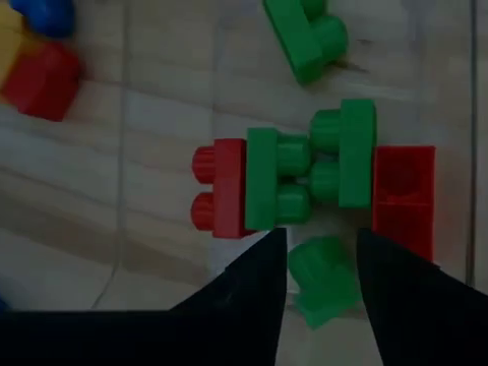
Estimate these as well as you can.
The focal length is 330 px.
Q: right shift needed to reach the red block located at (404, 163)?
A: Yes.
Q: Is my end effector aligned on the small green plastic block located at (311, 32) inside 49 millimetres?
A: No.
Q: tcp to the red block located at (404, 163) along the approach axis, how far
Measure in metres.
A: 0.078 metres.
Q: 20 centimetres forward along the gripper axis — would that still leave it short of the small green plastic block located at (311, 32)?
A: No.
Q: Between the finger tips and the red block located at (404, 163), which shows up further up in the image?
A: The red block located at (404, 163).
